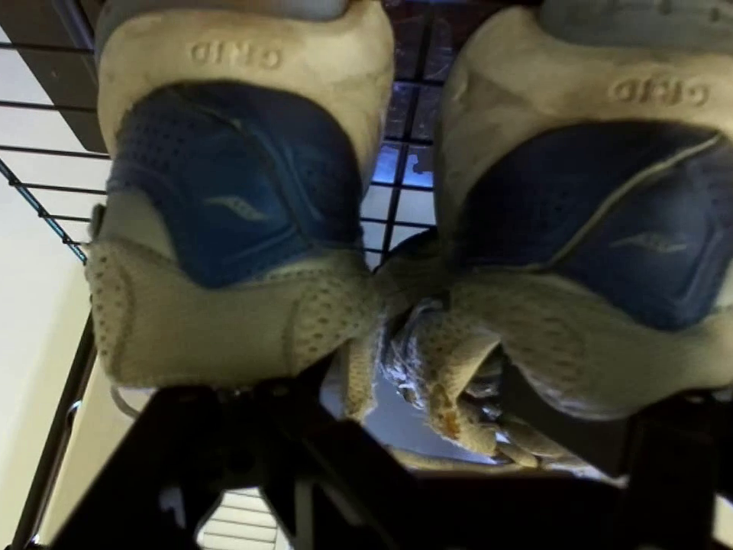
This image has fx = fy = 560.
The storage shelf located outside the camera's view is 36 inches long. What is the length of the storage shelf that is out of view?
The storage shelf is 36 inches long.
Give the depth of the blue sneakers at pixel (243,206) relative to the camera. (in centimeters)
12.2
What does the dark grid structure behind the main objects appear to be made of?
Metal wire
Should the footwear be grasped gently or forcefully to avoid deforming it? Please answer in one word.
Gently
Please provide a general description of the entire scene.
A pair of worn, light-coloured shoes with blue panels is seen up close, next to a dark wire grid. Laces hang between the two shoes, and dark parts of what appears to be a gripper are visible along the bottom edge. A pale surface is visible on the left side.
